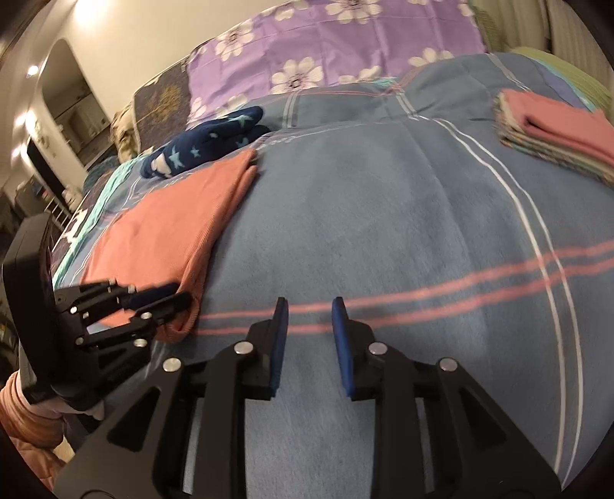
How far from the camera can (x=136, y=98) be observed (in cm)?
100.5

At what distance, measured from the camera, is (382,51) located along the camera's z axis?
26.54 inches

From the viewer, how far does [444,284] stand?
0.399 ft

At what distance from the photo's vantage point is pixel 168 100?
99.1 centimetres

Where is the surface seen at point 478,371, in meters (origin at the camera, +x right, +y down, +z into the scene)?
(0.089, 0.067, 0.084)

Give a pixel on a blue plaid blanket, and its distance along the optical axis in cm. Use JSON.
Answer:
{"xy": [384, 200], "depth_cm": 18.0}

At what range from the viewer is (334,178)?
0.225 m

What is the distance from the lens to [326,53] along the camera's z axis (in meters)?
0.738

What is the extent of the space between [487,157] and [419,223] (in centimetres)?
11.0

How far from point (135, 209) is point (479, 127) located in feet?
2.033

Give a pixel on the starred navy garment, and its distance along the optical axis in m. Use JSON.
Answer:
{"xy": [203, 142], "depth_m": 0.408}

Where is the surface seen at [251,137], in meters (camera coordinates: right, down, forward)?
(-0.125, -0.235, 0.480)

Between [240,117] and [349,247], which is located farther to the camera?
[240,117]

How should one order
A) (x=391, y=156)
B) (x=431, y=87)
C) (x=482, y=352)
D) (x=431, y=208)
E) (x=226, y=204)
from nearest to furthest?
(x=482, y=352) < (x=431, y=208) < (x=391, y=156) < (x=226, y=204) < (x=431, y=87)

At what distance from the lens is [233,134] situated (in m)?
0.444

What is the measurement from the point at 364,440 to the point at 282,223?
18.0 cm

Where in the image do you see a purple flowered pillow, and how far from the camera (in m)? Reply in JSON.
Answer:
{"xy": [338, 50], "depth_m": 0.720}

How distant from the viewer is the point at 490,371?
8.1 cm

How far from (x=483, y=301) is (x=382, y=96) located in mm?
641

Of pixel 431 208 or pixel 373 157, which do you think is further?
pixel 373 157
